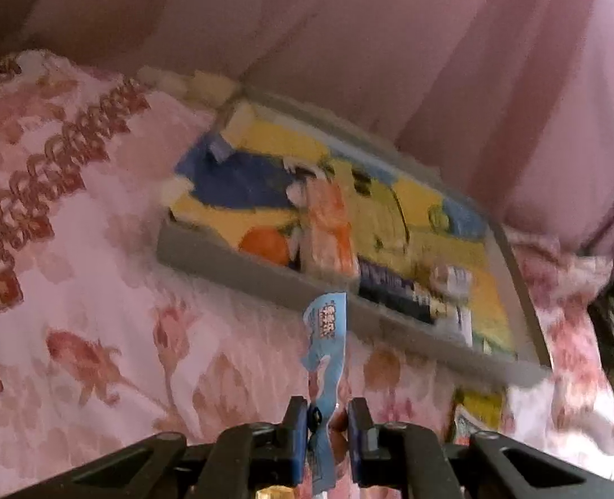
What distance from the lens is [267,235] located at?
0.285 metres

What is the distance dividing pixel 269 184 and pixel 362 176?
134 mm

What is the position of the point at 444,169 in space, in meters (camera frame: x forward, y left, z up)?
(0.669, -0.226, 0.138)

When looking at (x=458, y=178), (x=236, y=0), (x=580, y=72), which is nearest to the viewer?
(x=580, y=72)

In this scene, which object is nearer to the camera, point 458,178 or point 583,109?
point 583,109

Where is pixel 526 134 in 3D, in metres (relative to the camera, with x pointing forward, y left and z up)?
(0.518, -0.303, 0.171)

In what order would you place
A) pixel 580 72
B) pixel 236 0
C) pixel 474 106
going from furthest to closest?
pixel 474 106, pixel 236 0, pixel 580 72

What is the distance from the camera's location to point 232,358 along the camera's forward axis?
252 mm

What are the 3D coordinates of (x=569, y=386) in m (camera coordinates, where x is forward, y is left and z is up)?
(0.431, -0.329, -0.162)

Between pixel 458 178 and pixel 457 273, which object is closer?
pixel 457 273

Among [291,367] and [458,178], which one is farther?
[458,178]

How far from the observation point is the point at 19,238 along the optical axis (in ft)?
0.707

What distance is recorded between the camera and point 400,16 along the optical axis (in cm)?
48.8

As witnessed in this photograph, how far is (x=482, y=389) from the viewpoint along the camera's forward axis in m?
0.343

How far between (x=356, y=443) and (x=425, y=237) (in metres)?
0.379

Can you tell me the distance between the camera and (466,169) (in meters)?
0.650

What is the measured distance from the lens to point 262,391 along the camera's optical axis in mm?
254

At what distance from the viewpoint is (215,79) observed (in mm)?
515

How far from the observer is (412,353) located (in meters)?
0.319

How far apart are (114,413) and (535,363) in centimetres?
36.6

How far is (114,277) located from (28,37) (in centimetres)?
38.2

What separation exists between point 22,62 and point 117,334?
34.0 cm

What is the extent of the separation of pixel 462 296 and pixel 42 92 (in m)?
0.427
